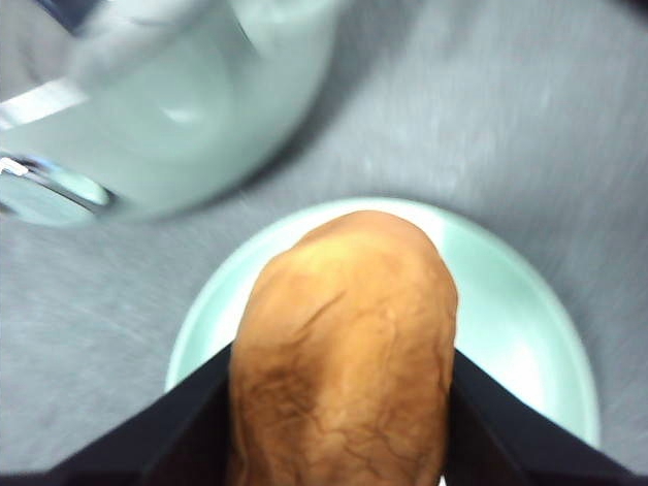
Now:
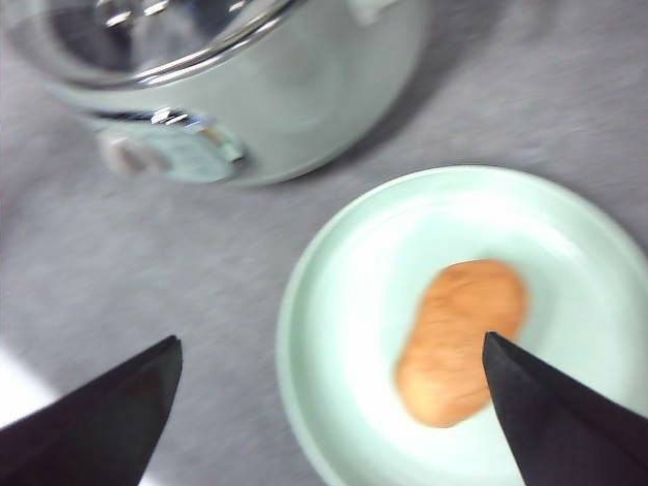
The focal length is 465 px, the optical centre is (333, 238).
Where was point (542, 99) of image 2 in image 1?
[455, 119]
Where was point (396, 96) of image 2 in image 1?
[297, 115]
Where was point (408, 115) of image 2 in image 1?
[312, 132]
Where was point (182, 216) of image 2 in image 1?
[44, 250]
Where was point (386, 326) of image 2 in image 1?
hidden
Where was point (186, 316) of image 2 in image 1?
[55, 375]
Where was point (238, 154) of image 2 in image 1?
[101, 194]
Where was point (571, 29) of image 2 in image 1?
[484, 40]
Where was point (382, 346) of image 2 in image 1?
hidden
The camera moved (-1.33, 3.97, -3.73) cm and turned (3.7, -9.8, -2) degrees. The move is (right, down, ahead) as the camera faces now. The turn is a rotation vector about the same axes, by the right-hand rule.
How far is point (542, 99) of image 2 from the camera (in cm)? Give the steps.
Same point in image 1: (455, 119)
Lens distortion: small
Without the rotation = (455, 119) rotated by (-3.7, 9.8, 2) degrees = (546, 150)
Shift in y = 150 - 99 = 51 px
Pixels from centre = 150 - 238 = -88 px
Depth = (focal length × move down - pixels from centre × move ahead) / shift = (465 × 3.97 - (-88) × (-3.73)) / 51 = (1846.05 - 328.24) / 51 = 1517.81 / 51 = 29.8 cm
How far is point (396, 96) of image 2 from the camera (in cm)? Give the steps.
Same point in image 1: (297, 115)
Lens distortion: small
Without the rotation = (297, 115) rotated by (-3.7, 9.8, 2) degrees = (380, 147)
Shift in y = 147 - 96 = 51 px
Pixels from centre = 147 - 238 = -91 px
Depth = (focal length × move down - pixels from centre × move ahead) / shift = (465 × 3.97 - (-91) × (-3.73)) / 51 = (1846.05 - 339.43) / 51 = 1506.62 / 51 = 29.5 cm
